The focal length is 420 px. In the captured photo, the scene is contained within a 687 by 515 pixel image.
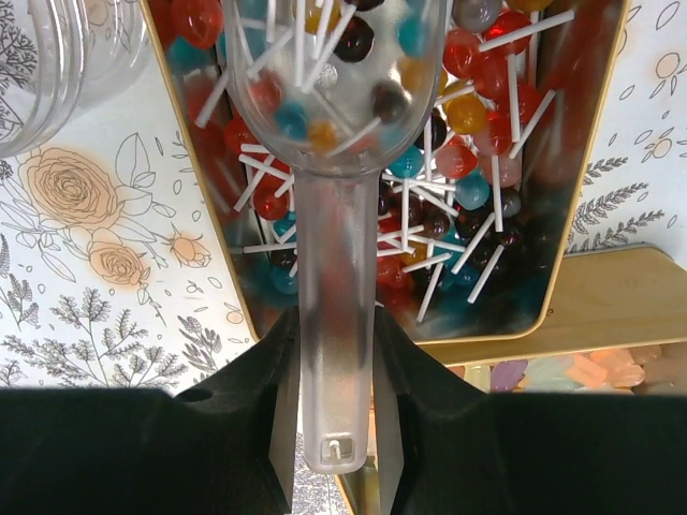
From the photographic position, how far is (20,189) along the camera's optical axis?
7.27 inches

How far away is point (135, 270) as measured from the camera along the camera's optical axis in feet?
0.695

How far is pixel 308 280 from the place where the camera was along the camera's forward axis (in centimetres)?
12.8

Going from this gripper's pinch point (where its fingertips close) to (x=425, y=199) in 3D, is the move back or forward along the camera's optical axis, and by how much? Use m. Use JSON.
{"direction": "forward", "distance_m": 0.026}

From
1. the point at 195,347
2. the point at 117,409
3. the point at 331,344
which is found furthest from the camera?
the point at 195,347

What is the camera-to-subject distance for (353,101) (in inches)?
4.23

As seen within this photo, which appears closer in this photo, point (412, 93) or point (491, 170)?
point (412, 93)

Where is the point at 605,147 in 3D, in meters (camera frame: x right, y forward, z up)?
(0.108, 0.171, 0.047)

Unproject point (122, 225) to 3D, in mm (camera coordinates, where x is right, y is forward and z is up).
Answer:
(-103, 196, 17)

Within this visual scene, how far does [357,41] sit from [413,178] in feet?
0.231

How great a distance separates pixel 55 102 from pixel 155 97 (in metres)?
0.040

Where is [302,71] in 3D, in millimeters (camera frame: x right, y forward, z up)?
(-10, 105, 48)

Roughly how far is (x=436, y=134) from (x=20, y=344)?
0.261m

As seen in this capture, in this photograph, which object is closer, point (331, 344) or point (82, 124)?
point (331, 344)

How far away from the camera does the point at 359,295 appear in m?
0.128

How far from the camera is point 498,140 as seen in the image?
157mm

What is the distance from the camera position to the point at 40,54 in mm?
152

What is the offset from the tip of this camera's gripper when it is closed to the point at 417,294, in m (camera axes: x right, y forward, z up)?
(0.035, 0.045, 0.004)

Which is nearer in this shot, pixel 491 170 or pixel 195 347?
pixel 491 170

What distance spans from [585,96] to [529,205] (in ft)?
0.176

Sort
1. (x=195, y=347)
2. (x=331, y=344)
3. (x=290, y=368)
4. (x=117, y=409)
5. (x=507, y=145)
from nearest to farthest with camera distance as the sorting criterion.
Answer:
(x=117, y=409)
(x=290, y=368)
(x=331, y=344)
(x=507, y=145)
(x=195, y=347)

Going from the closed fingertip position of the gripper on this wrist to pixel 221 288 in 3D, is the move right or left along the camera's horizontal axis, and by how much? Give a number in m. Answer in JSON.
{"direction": "left", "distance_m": 0.062}

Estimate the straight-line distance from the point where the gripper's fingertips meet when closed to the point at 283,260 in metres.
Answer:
0.046

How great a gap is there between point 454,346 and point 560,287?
60 mm

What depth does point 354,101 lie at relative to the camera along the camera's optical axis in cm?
10.7

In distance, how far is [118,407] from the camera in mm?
33
